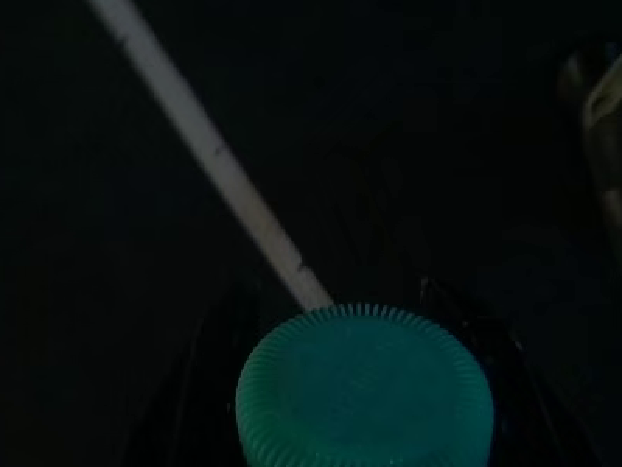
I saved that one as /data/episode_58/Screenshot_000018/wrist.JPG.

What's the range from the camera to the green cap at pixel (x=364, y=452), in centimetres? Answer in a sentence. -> The depth of the green cap at pixel (x=364, y=452) is 6.4 centimetres.
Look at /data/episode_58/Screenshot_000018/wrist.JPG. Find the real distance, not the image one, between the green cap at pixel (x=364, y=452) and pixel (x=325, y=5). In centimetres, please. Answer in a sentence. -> Going straight from the green cap at pixel (x=364, y=452) to pixel (x=325, y=5) covers 34.4 centimetres.
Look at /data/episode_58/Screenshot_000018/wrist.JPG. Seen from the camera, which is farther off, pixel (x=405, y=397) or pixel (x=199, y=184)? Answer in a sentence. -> Between pixel (x=405, y=397) and pixel (x=199, y=184), the one lying at greater depth is pixel (x=199, y=184).
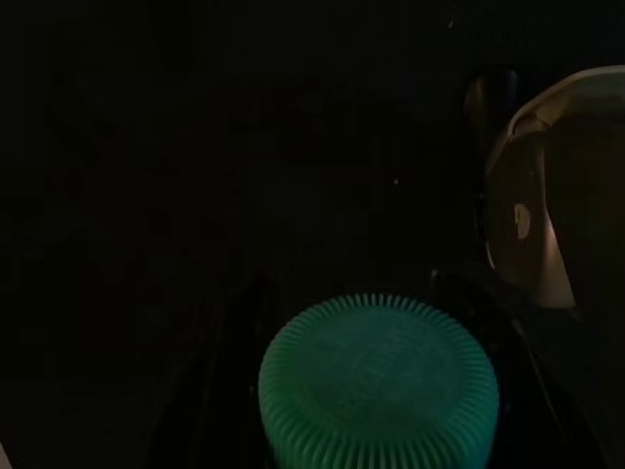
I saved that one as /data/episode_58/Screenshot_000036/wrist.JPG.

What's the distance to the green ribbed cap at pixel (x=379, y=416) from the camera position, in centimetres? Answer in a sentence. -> Relative to the camera, the green ribbed cap at pixel (x=379, y=416) sits at a depth of 6.4 centimetres.
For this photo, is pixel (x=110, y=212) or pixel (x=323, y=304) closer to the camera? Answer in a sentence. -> Of pixel (x=110, y=212) and pixel (x=323, y=304), the lower depth value goes to pixel (x=323, y=304).
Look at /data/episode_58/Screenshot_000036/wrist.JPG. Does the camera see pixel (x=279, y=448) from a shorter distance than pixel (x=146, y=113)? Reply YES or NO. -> YES
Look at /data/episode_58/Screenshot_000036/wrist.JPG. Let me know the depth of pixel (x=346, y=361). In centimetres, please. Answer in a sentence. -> From where the picture was taken, pixel (x=346, y=361) is about 7.0 centimetres away.
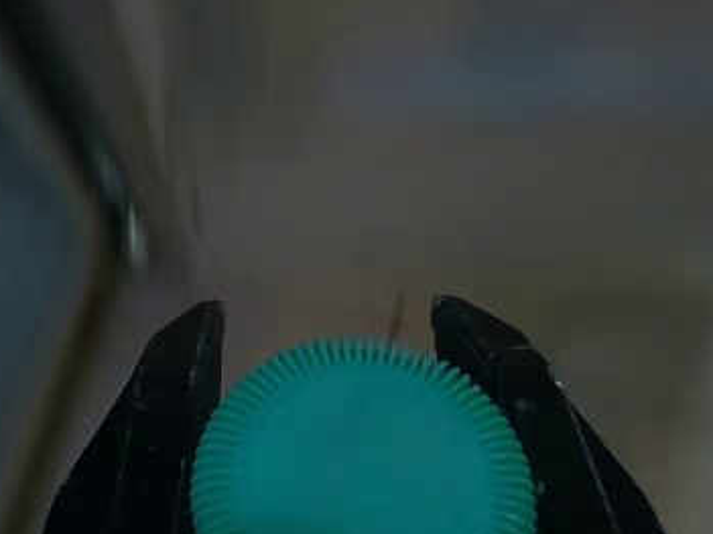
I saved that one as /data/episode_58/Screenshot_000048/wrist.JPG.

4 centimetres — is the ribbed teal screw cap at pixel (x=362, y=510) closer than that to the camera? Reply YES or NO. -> NO
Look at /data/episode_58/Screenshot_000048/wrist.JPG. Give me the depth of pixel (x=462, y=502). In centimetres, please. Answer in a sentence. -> From the lens, pixel (x=462, y=502) is about 6.9 centimetres away.
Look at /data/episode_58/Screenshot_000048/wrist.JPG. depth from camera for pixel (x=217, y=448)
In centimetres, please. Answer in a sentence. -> The depth at pixel (x=217, y=448) is 7.1 centimetres.
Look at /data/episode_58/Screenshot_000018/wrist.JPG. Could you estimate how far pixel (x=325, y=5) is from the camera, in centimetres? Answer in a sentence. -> The camera is separated from pixel (x=325, y=5) by 37.0 centimetres.
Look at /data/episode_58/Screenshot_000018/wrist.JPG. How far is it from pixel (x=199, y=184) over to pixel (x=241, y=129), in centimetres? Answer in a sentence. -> In the real scene, pixel (x=199, y=184) and pixel (x=241, y=129) are separated by 4.7 centimetres, point to point.
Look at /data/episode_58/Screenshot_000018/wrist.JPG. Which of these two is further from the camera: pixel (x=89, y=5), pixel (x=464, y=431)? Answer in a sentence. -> Comparing how far pixel (x=89, y=5) and pixel (x=464, y=431) are from the camera, the farther is pixel (x=89, y=5).
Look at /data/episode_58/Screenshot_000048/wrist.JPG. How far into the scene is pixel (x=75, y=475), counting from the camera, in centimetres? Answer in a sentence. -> Pixel (x=75, y=475) is at a depth of 7.4 centimetres.
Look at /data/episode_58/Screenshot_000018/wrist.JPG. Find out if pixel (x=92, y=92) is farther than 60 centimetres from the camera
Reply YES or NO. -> NO
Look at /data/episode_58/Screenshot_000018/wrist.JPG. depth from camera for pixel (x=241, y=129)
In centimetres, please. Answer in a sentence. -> Pixel (x=241, y=129) appears at a camera distance of 39.6 centimetres.
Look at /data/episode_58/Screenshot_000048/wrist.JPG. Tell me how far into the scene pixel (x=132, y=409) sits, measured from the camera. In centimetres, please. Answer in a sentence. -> Pixel (x=132, y=409) lies at roughly 8.0 centimetres from the camera.
